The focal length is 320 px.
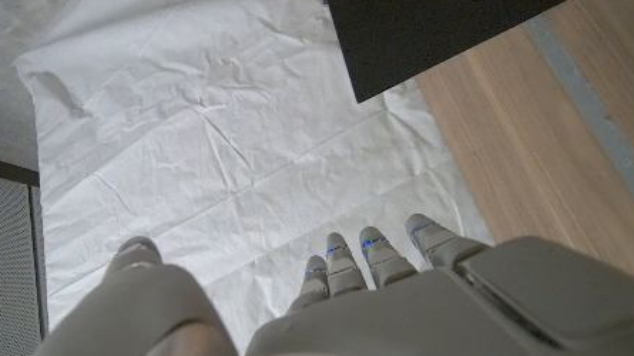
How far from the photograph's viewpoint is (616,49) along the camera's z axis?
20.0 centimetres

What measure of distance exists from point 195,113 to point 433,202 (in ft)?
1.48

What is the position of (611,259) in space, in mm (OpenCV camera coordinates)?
(207, 56, 257)

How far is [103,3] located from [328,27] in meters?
0.63

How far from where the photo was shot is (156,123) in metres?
0.63

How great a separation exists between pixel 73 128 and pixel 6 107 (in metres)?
0.69

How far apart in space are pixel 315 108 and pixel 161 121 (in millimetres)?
322

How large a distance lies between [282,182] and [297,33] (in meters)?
0.25

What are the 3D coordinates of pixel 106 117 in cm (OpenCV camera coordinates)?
(-49.6, -13.2, 69.1)

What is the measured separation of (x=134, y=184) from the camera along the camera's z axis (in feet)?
2.00

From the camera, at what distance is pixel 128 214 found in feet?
1.95

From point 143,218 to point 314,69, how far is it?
41.9cm

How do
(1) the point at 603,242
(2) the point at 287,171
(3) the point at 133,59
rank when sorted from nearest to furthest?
(1) the point at 603,242, (2) the point at 287,171, (3) the point at 133,59

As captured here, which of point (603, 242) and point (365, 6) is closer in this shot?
point (365, 6)

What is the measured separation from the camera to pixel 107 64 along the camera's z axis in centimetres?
72.9

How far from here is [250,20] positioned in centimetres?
62.7

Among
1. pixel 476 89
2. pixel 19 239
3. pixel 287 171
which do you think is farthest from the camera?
pixel 19 239

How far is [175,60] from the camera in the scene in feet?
2.19

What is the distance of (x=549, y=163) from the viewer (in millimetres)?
289

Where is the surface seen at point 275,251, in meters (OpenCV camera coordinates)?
(-0.071, 0.114, 0.517)

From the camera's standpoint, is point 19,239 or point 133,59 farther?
point 19,239

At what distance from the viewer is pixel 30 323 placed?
111.9 cm

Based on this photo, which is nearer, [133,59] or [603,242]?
[603,242]
